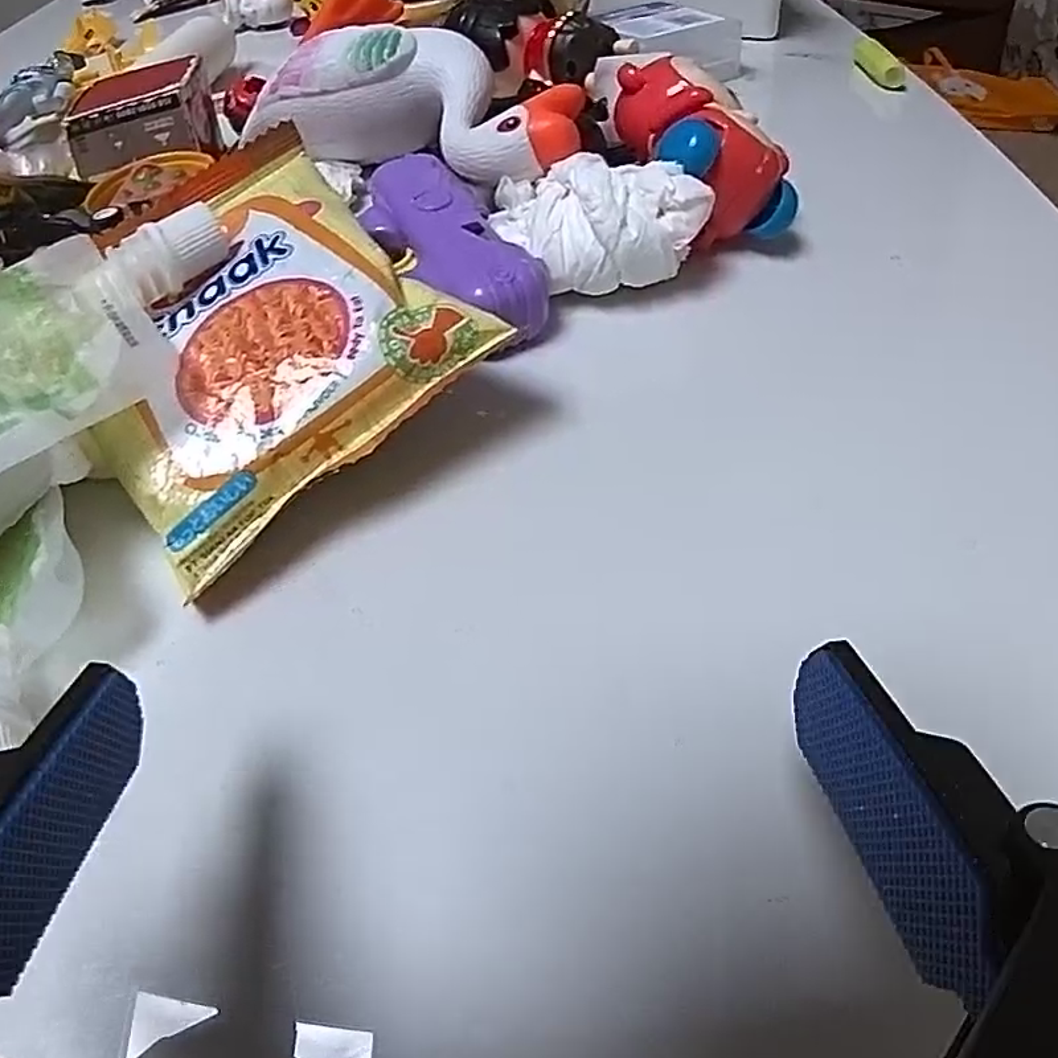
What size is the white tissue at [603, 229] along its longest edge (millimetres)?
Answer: 58 mm.
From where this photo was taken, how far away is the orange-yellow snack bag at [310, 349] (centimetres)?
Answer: 17.0 cm.
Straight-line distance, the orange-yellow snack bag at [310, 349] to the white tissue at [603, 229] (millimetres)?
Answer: 87 mm.
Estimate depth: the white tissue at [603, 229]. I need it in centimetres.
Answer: 20.7 cm.
